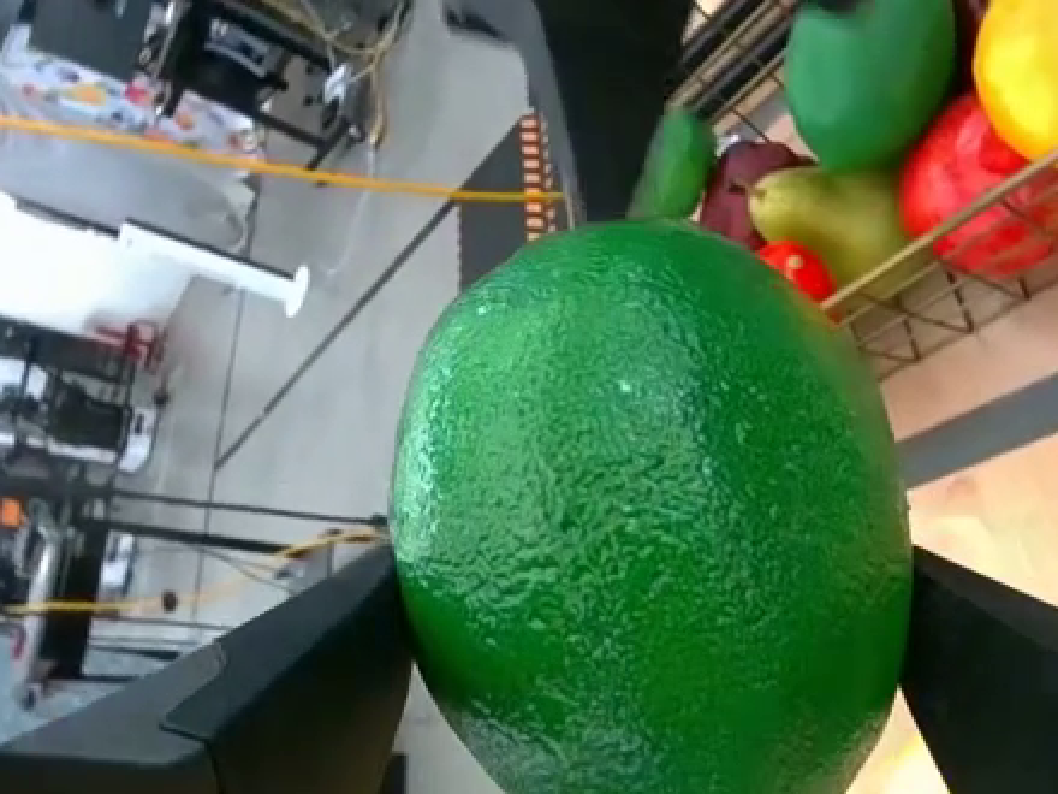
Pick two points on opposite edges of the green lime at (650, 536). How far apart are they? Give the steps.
True span ≈ 6.5 cm
Endpoints: (429, 687), (877, 383)
Apparent span = √((877 - 429)² + (687 - 383)²) = 541 px
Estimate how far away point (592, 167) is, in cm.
17.2
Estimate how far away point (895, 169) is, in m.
0.349
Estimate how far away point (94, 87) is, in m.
4.111
